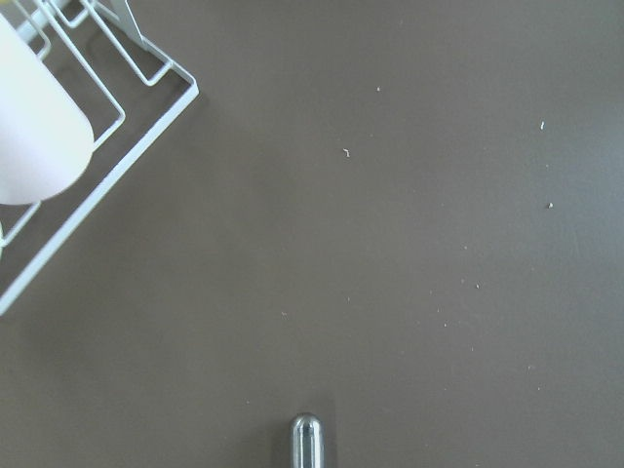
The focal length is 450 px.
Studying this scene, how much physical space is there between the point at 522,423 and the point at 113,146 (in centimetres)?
38.1

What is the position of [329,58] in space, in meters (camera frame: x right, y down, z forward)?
(0.014, -0.152, 0.387)

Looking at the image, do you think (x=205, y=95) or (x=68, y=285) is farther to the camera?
(x=205, y=95)

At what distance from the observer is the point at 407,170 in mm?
376

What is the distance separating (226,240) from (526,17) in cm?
33.9

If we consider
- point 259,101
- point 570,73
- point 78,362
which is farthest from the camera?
point 570,73

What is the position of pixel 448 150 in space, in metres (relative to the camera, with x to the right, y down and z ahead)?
(0.114, -0.073, 0.383)

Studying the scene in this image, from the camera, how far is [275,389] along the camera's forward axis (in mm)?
333

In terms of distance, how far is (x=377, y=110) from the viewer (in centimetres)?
38.3

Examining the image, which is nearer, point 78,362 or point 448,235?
point 78,362

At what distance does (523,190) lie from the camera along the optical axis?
38.4 cm

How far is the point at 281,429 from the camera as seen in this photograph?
1.078 feet

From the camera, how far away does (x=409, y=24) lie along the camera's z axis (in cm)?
40.1

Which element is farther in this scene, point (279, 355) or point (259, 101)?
point (259, 101)

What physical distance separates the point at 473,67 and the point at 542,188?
0.399ft

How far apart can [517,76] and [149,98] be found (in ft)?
1.038

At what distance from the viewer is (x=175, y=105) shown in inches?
13.91

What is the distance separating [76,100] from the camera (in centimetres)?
35.5

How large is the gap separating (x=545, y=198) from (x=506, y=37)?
0.151m

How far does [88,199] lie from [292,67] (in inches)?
7.60

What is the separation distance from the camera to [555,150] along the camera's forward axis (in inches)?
15.50

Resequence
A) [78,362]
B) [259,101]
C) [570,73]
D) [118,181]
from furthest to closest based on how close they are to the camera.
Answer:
[570,73] > [259,101] > [118,181] > [78,362]

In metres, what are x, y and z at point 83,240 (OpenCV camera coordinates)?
(-0.171, 0.003, 0.338)
